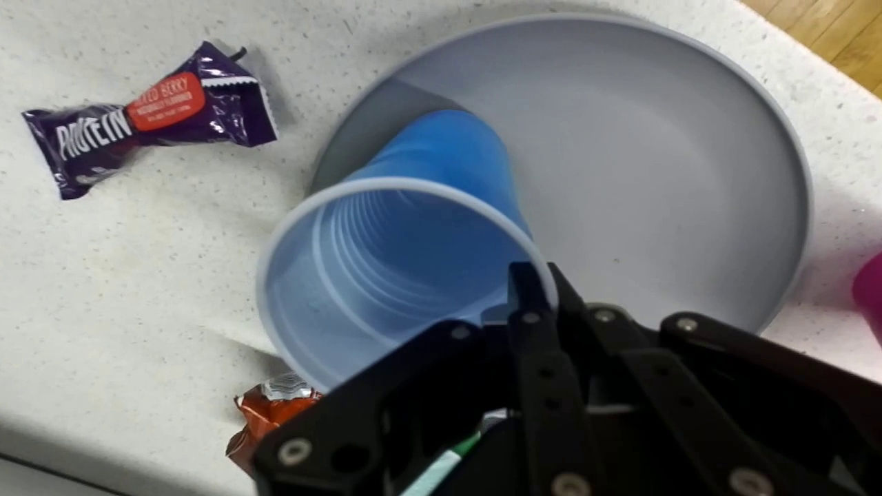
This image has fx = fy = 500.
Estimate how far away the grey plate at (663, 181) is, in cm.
24.2
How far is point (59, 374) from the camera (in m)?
0.41
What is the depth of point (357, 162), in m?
0.26
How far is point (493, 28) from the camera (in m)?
0.21
